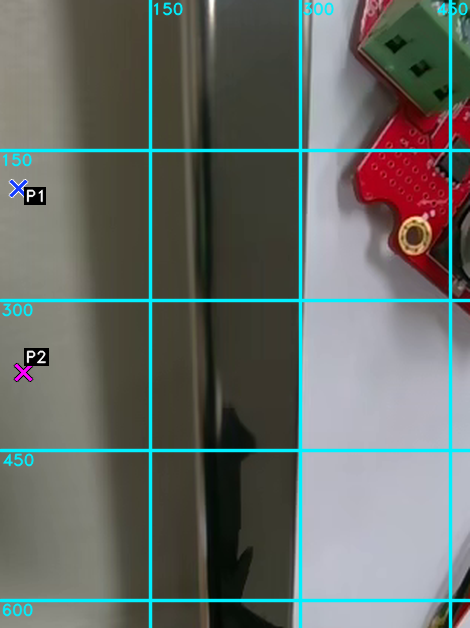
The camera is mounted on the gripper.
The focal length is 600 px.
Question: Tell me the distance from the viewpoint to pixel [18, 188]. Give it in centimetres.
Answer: 9.6

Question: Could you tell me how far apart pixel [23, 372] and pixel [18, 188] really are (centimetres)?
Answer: 3.0

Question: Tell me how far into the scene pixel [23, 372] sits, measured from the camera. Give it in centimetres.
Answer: 10.3

